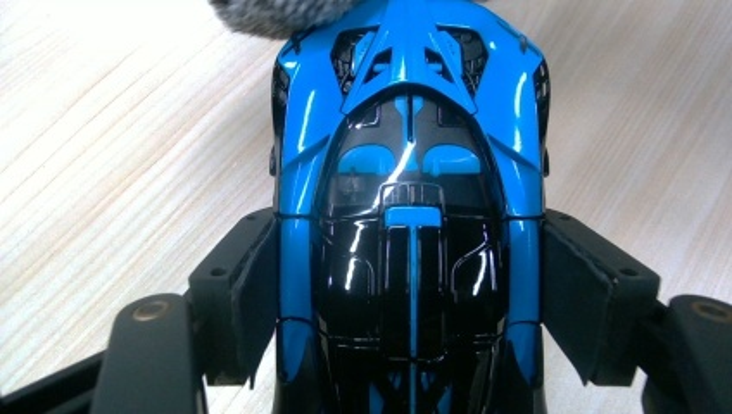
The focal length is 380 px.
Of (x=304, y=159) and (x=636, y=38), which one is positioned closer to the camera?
(x=304, y=159)

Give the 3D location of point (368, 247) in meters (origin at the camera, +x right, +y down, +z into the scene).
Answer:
(0.000, 0.008, 0.074)

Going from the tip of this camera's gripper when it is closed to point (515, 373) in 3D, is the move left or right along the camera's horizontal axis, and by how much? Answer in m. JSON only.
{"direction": "right", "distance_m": 0.020}

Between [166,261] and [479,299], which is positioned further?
[166,261]

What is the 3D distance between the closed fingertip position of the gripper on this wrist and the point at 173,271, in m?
0.10

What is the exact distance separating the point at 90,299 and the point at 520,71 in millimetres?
180

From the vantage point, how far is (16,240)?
161mm

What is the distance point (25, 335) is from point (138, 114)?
0.10 metres

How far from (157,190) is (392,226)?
0.14 metres

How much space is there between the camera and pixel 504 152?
0.08 m

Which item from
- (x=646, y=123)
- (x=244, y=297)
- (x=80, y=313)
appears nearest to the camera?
(x=244, y=297)

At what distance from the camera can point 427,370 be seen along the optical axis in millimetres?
70

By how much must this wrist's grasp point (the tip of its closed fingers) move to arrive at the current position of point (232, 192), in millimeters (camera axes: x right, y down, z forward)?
(-70, -14, 55)

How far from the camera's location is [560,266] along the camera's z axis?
7.3 centimetres

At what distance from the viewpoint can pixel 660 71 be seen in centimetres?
18.9

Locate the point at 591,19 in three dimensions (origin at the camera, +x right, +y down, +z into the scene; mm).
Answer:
(119, -99, 196)

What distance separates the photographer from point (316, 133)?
0.263 ft

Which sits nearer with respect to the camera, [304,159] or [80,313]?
[304,159]

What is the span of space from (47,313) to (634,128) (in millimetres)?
275

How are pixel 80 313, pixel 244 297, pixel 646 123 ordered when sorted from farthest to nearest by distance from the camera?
pixel 646 123
pixel 80 313
pixel 244 297

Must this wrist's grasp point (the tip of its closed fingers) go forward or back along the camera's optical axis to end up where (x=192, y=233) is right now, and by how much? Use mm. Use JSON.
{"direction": "forward", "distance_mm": 50}

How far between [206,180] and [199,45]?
0.07 m

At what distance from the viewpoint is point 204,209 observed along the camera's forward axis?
0.17 m

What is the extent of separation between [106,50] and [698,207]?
29.4cm

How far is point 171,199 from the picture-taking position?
0.17 metres

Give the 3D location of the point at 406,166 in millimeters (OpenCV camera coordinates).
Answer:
(8, -8, 78)

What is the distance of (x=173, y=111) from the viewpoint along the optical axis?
17.9 centimetres
